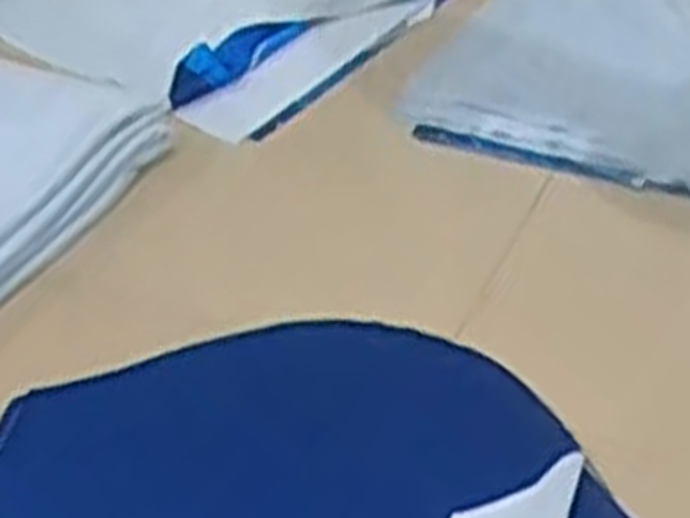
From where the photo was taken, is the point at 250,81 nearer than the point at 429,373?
No

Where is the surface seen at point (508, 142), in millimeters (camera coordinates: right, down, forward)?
(134, -95, 1140)

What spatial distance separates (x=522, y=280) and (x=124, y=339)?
30.6cm

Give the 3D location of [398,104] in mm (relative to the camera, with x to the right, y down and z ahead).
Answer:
(47, -133, 1206)

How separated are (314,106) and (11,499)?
471mm

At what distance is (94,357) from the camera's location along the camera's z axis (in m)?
1.067

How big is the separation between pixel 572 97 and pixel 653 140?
9.7 cm

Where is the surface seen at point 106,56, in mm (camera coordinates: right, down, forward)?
(-223, -189, 1311)

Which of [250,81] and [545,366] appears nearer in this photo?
[545,366]

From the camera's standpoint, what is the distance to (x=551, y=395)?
0.916 metres

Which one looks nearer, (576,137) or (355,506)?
(355,506)

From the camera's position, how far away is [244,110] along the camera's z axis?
1188mm

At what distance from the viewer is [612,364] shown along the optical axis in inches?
37.12

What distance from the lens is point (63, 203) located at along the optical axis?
109.0 centimetres

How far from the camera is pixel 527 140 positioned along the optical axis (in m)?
1.141

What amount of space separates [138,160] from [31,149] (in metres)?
0.086

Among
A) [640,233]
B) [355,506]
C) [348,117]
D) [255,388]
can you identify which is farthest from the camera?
[348,117]

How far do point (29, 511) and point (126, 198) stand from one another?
331 millimetres

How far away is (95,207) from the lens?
3.627 feet

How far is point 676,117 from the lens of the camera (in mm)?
1157

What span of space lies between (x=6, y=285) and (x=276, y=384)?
9.43 inches

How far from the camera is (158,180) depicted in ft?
3.731

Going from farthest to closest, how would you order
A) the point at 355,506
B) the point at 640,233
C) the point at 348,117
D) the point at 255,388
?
1. the point at 348,117
2. the point at 640,233
3. the point at 255,388
4. the point at 355,506
